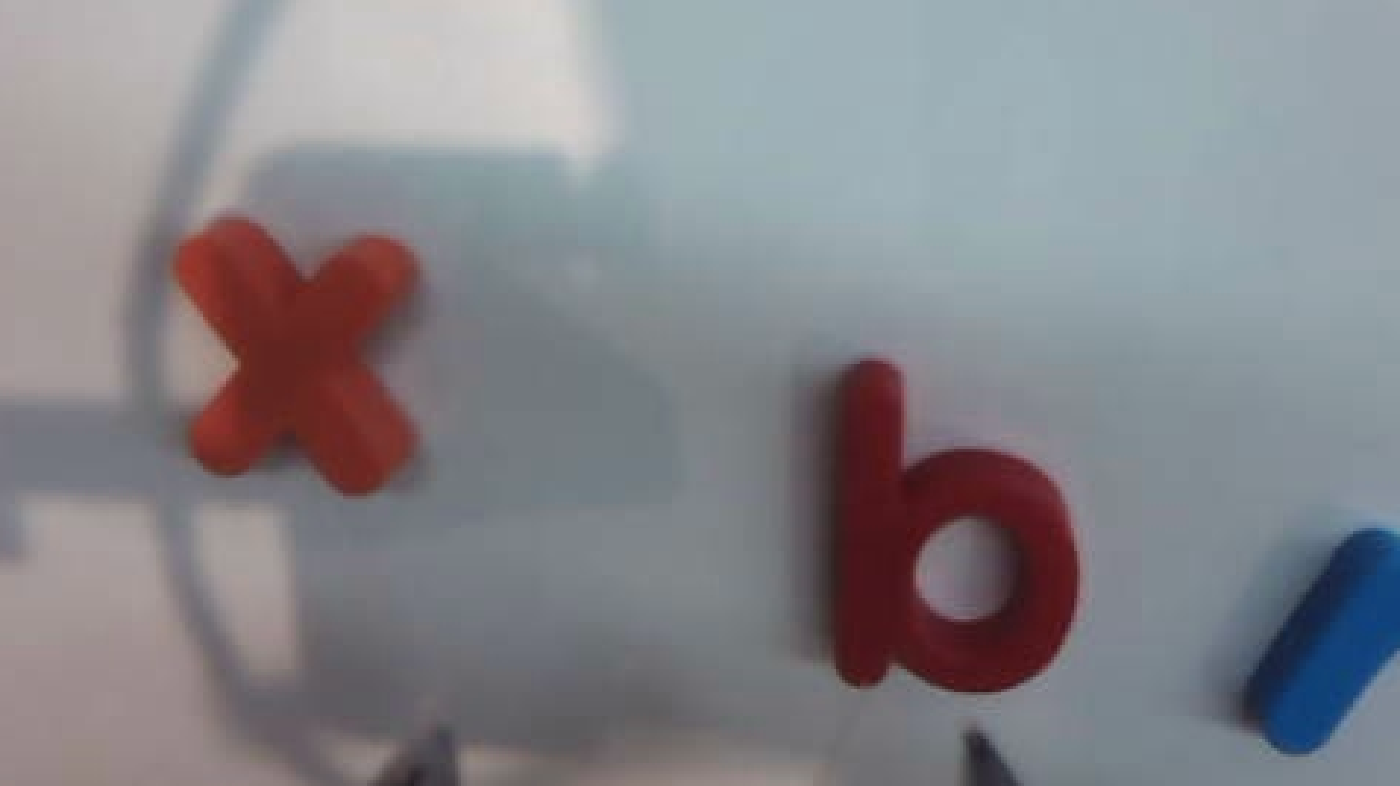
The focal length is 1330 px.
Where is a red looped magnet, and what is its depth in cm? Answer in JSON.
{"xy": [893, 508], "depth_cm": 12.5}
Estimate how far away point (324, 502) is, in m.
0.132
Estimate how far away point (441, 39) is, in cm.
11.7
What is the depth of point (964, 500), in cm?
12.5
